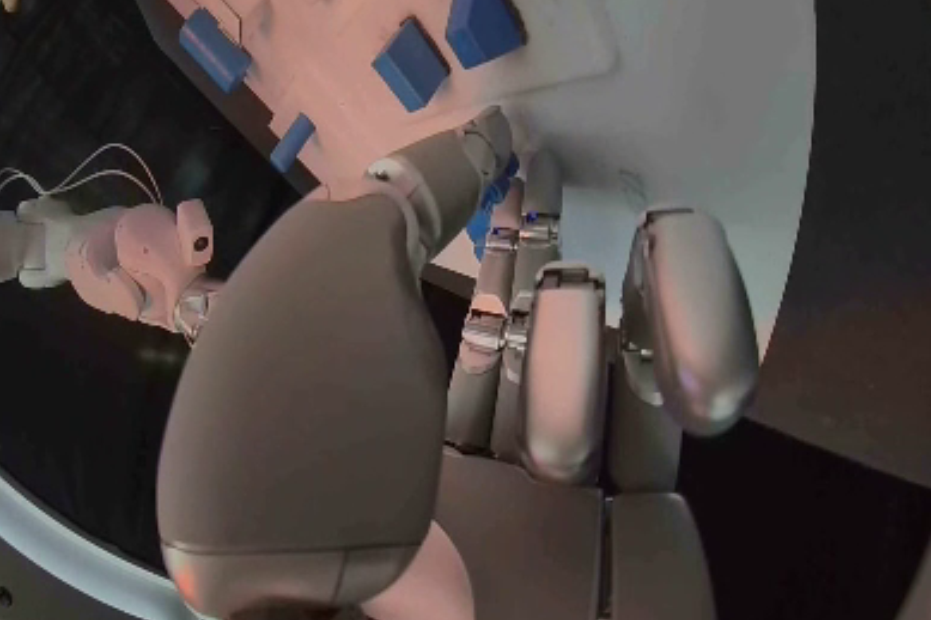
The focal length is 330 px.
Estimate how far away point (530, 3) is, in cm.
7.8
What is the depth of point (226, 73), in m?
0.221
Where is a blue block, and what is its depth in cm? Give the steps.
Position in the image: (410, 65)
Edge pixels: (392, 40), (433, 93)
Span in pixels = √((433 − 392)² + (93 − 40)²) = 67 px
Physical span ≈ 2.1 cm
Distance from the camera = focal length × physical span ÷ span in pixels = 330 × 2.1 ÷ 67 = 10.3 cm
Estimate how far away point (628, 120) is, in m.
0.089
